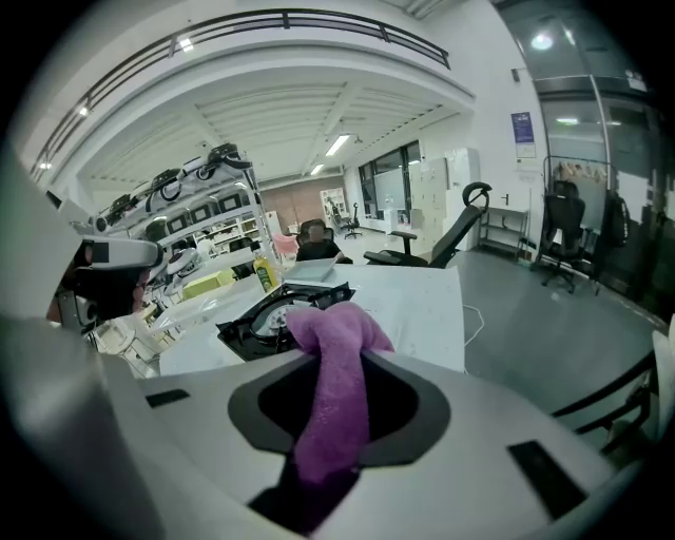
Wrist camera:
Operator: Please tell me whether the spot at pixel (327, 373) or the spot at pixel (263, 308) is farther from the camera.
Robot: The spot at pixel (263, 308) is more distant.
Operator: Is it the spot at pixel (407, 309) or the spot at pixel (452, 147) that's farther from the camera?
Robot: The spot at pixel (452, 147), I'd say.
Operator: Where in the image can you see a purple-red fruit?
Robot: I can't answer that: there isn't a purple-red fruit in the photo.
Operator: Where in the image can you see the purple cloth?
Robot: (333, 406)
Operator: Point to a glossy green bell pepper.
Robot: No glossy green bell pepper in view, so I can't say.
